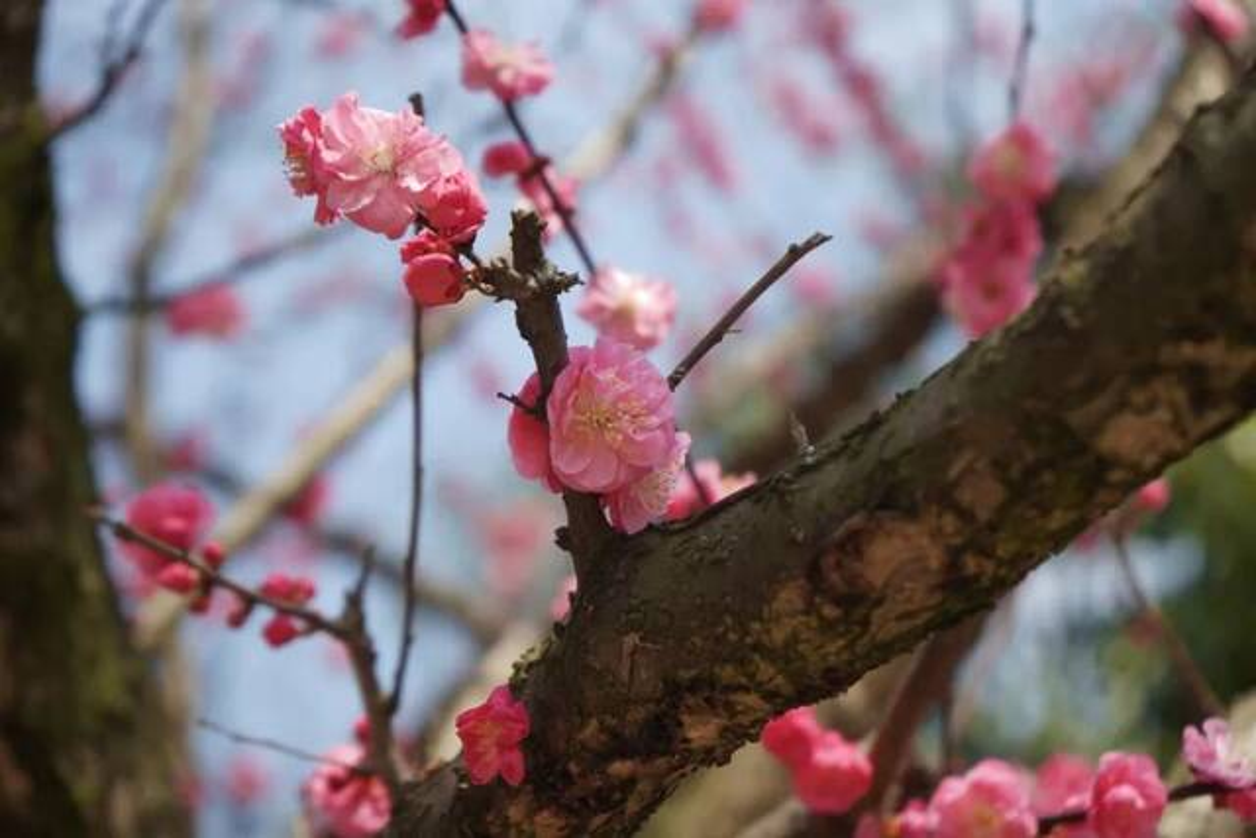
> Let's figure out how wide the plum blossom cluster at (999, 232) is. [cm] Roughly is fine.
2
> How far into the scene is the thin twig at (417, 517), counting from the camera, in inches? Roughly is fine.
17
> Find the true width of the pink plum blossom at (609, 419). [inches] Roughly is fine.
1
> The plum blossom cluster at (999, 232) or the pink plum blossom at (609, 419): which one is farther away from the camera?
plum blossom cluster
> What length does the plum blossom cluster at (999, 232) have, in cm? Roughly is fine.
6
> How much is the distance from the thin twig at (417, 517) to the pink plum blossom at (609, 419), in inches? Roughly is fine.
4
